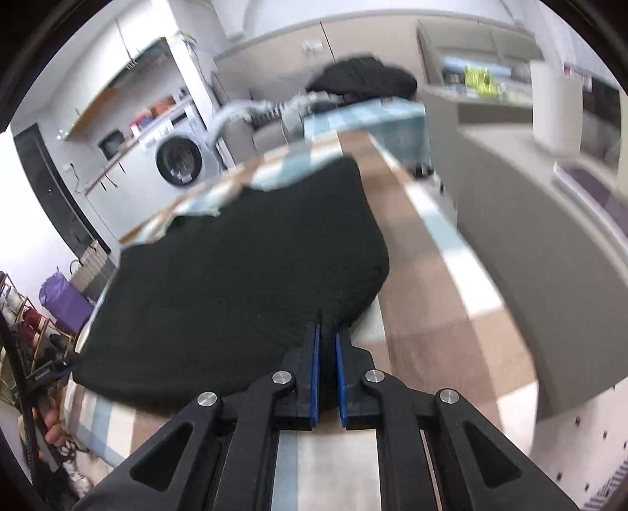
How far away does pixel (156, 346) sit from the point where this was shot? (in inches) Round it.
The depth is 7 inches.
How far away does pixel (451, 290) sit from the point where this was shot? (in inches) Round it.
The depth is 6 inches.
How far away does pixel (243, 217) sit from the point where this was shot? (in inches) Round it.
The depth is 11 inches.
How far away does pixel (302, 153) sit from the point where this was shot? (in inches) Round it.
The depth is 19 inches.
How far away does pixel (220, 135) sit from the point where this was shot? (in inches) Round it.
The depth is 51 inches.
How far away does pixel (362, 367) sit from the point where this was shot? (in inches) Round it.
The depth is 4 inches.
